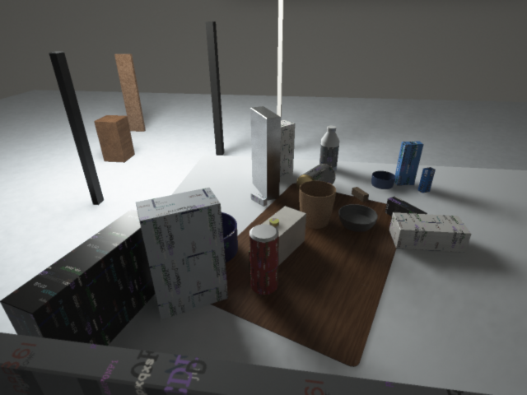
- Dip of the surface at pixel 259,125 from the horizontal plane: 90 degrees
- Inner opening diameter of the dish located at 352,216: 91 millimeters
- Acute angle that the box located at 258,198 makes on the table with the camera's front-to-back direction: 42 degrees
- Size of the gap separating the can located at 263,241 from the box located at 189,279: 49 millimeters
